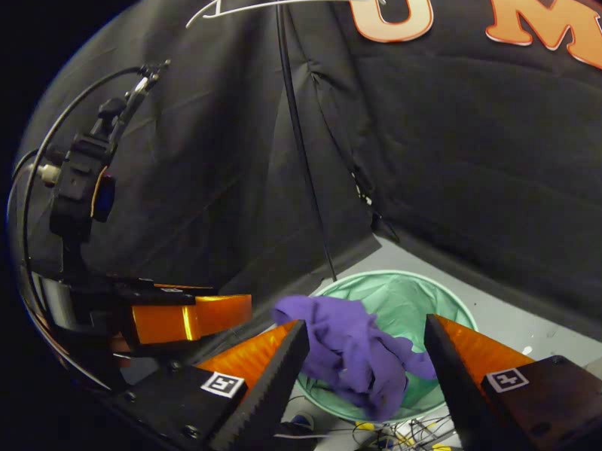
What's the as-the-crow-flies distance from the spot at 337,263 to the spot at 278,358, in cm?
About 131.1cm apart.
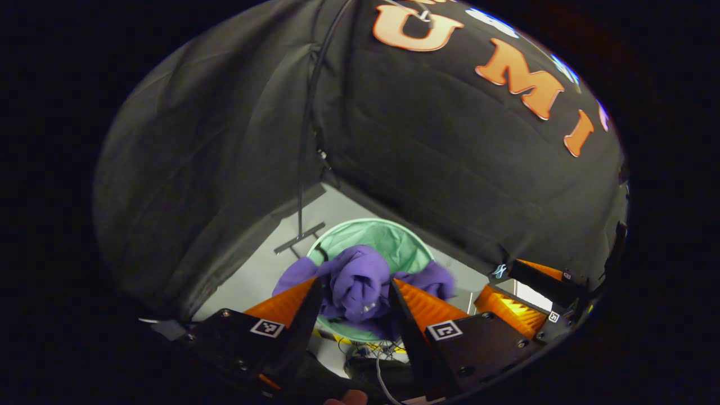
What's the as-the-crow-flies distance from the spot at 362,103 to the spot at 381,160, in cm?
About 32.3cm apart.
